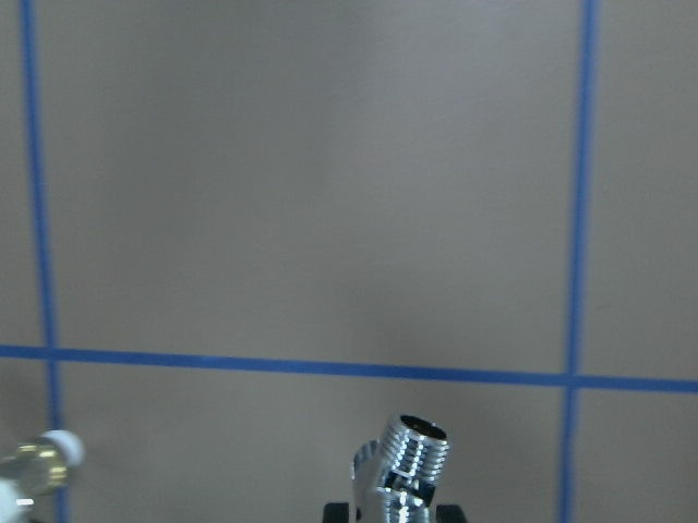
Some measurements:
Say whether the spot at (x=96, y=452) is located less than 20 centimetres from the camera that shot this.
No.
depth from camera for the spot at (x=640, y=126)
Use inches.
13.5
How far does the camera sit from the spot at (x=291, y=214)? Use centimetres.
36.6
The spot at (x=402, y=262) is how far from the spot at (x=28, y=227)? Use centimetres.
28.3
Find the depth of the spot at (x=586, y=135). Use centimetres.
34.7
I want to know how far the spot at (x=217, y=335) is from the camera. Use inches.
14.9
